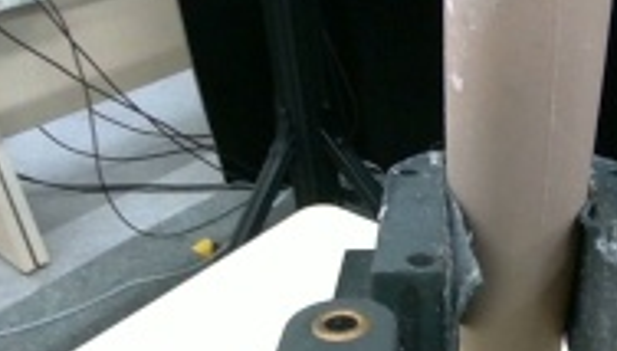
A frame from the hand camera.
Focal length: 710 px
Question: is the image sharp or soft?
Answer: It's soft and low-res, with fine detail blurred throughout.

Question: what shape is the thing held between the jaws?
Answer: an upright cylinder

Question: does point (14, 191) exceed 4.4 feet in distance from the camera
Answer: yep

Question: By what amount is point (146, 50) deeper than the point located at (526, 96) (feet)?
Answer: ~5.8 feet

Question: What's the extra depth of point (132, 165) beyond point (493, 254) (feet)?
Answer: ~7.1 feet

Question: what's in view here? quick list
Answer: brown cylinder, dark gripper jaws, white tabletop, black stand, cables, small yellow object on floor

